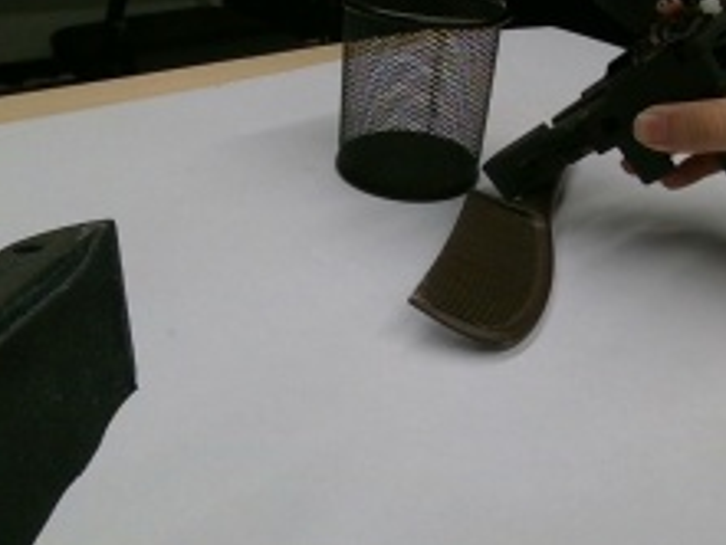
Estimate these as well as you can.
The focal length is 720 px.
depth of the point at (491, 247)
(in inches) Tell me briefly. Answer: In this image, the depth of the point at (491, 247) is roughly 13.1 inches.
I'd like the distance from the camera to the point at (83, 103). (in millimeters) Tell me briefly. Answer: The point at (83, 103) lies at roughly 513 millimeters from the camera.
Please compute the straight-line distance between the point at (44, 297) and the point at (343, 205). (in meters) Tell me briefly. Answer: The Euclidean distance from the point at (44, 297) to the point at (343, 205) measures 0.305 meters.
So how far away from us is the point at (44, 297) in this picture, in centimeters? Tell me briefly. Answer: The point at (44, 297) has a depth from the camera of 7.4 centimeters.
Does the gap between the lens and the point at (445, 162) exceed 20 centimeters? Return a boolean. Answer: True
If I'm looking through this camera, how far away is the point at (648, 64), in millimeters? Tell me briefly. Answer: Seen from the camera, the point at (648, 64) lies at a depth of 292 millimeters.
